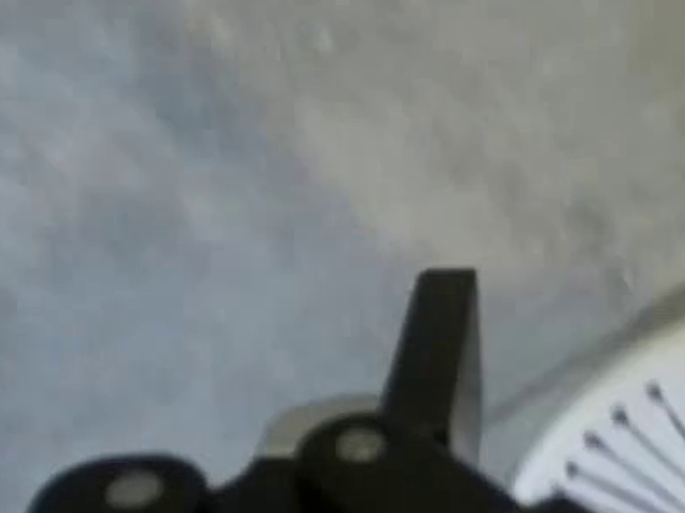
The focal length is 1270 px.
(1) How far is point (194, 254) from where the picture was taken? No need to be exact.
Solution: 8 inches
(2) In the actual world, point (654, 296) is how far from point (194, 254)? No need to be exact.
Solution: 3 inches
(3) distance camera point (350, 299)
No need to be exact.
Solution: 8 inches
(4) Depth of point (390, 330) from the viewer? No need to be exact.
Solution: 8 inches
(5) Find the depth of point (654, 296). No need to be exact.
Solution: 7 inches
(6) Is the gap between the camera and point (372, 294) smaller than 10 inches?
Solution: Yep
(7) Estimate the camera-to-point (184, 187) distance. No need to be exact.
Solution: 8 inches
